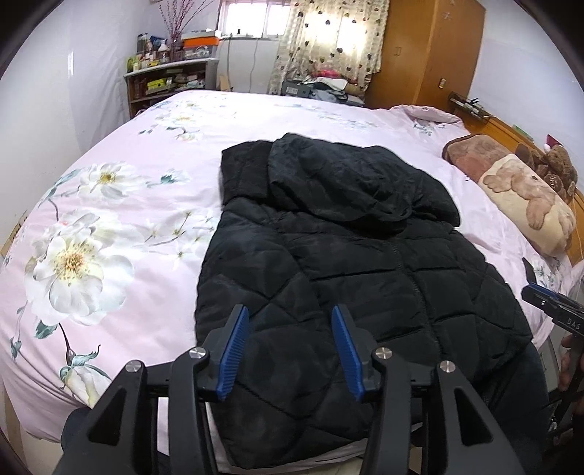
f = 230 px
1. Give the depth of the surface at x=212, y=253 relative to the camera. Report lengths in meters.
Roughly 0.225 meters.
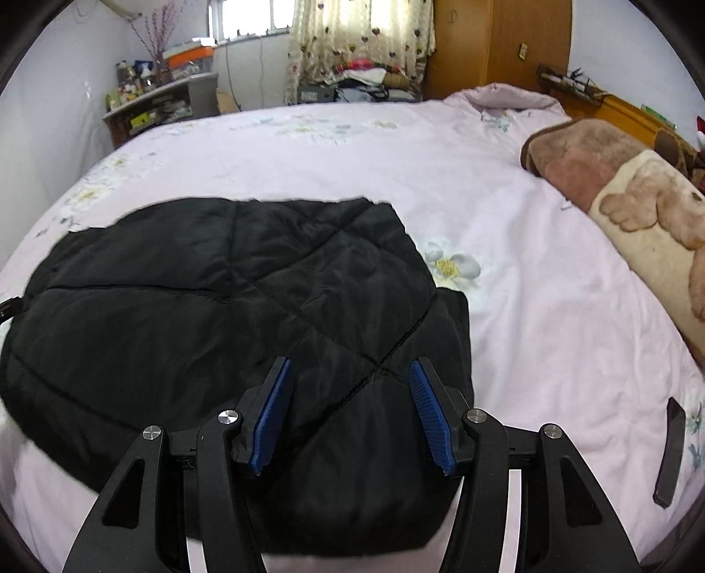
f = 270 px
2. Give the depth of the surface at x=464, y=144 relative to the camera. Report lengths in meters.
Roughly 0.536 meters.
